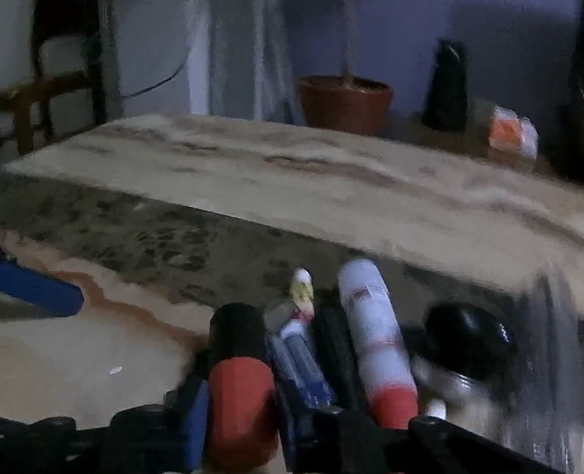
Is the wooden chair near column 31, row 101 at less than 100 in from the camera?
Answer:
Yes
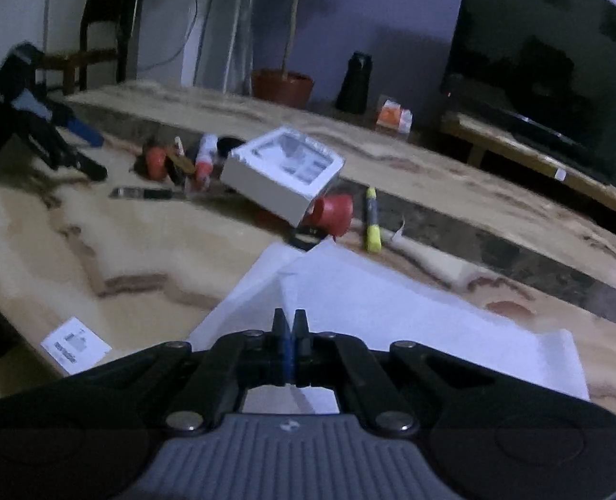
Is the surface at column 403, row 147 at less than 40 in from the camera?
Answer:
Yes
